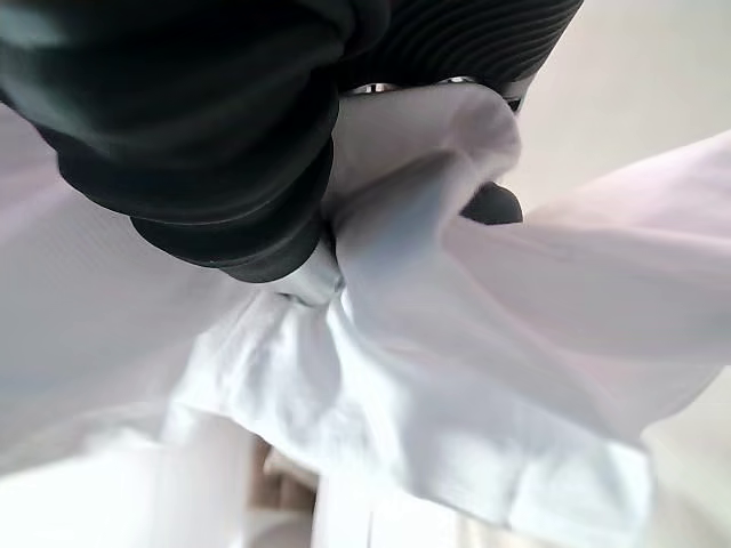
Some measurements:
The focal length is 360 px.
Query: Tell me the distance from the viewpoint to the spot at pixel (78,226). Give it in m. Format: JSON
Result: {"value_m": 0.105}
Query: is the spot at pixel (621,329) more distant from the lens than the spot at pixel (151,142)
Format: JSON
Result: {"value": true}
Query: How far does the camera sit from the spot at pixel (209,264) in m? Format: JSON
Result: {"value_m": 0.067}
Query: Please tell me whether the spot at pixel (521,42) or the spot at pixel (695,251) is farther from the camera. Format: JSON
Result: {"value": "spot at pixel (695,251)"}
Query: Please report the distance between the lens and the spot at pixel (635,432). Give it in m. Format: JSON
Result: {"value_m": 0.093}
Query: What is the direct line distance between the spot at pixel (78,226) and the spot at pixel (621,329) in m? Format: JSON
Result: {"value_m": 0.163}
